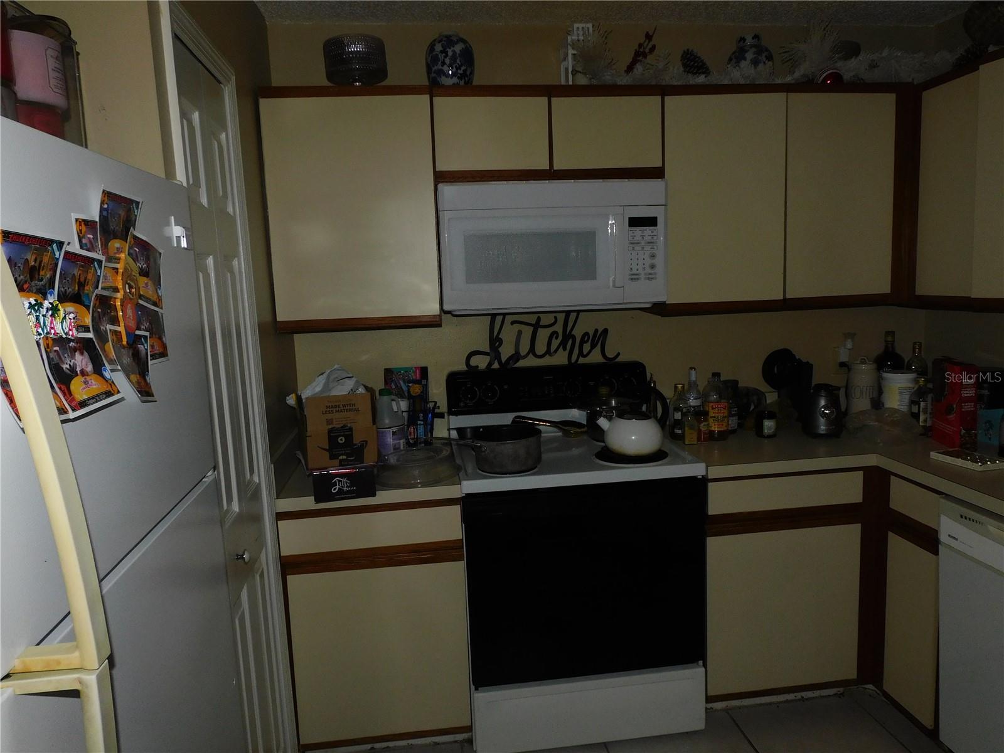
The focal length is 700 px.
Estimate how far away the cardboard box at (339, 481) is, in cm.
202.9
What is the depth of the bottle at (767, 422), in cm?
250.2
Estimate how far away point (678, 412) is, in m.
2.477
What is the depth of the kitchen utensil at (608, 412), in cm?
257.1
